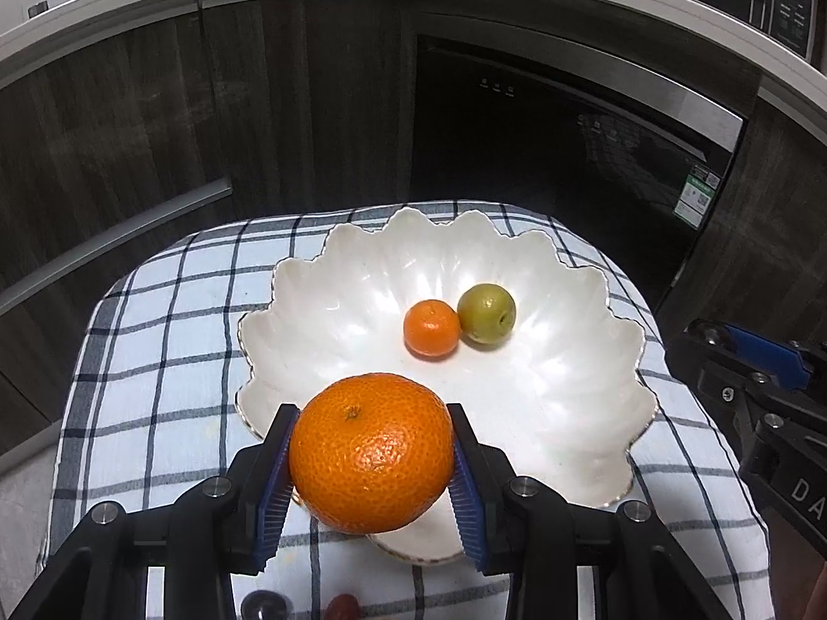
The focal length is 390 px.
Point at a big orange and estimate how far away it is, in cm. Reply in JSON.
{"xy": [370, 452], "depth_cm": 8.4}
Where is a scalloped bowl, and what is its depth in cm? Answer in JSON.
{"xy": [564, 390], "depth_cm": 27.2}
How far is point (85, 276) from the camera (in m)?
0.546
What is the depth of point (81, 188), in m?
0.463
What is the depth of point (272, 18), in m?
0.479
